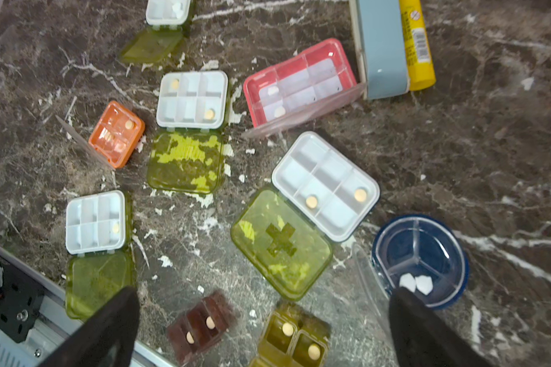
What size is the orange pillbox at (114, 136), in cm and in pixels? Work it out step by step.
Actual span ≈ 6.5 cm
Opposite edges: (103, 156), (130, 111)
Span in pixels = √((130 − 103)² + (156 − 111)²) = 52 px
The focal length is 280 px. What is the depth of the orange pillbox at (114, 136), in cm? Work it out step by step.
Depth = focal length × actual span / span in pixels = 280 × 6.5 / 52 = 35.0 cm
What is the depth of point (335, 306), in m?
0.27
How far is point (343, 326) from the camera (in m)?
0.26
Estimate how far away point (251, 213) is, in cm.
30.7
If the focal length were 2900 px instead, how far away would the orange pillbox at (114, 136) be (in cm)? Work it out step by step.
Depth = focal length × actual span / span in pixels = 2900 × 6.5 / 52 = 362.5 cm
